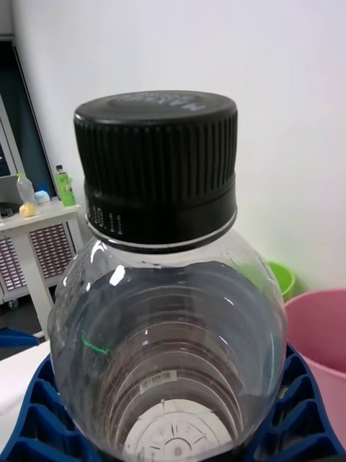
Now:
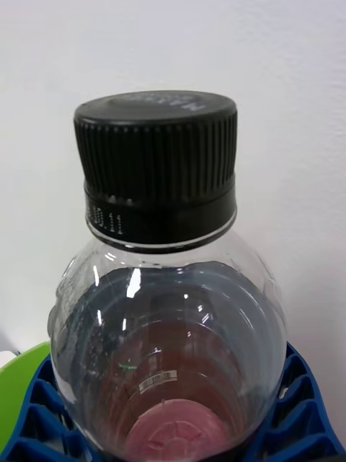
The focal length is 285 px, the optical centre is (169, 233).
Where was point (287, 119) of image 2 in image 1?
out of view
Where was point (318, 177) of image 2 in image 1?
out of view
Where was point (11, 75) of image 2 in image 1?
[241, 90]
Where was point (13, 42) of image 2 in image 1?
[248, 71]
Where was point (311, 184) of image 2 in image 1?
out of view
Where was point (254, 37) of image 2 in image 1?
out of view
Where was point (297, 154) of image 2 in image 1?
out of view
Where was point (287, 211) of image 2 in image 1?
out of view
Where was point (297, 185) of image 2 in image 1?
out of view
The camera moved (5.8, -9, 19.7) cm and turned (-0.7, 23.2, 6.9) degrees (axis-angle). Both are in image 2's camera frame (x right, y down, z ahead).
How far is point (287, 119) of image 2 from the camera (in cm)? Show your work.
Match in image 1: out of view, so can't triangulate
Depth ≈ 21.4 cm
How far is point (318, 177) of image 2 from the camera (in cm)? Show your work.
Match in image 1: out of view, so can't triangulate
Depth ≈ 22.6 cm
